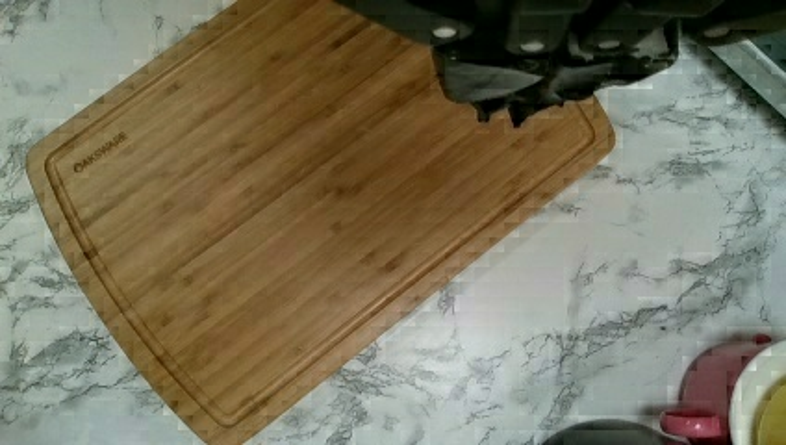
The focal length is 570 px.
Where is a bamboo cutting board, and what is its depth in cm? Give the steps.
Location: (306, 214)
Endpoints: (202, 27), (420, 301)
Span in the image = sqrt((420 - 202)**2 + (301 - 27)**2) = 350 px
True span ~ 29.5 cm
Depth = focal length * true span / span in the image = 570 * 29.5 / 350 = 48.0 cm
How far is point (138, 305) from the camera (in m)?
0.444
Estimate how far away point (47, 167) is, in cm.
46.7
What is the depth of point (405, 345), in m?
0.446
